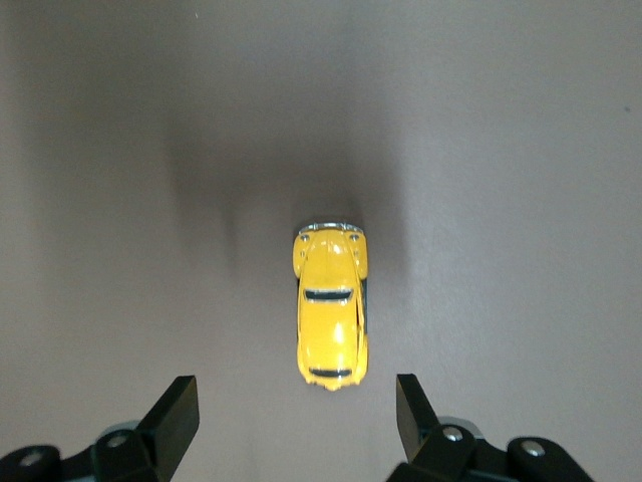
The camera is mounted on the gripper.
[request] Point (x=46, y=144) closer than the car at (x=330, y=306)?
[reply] Nope.
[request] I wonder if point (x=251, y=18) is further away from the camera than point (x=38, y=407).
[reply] Nope.
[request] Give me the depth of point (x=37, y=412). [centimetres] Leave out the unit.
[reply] 29.7
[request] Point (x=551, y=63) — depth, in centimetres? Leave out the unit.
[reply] 22.8
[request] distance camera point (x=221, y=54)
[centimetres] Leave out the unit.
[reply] 24.9
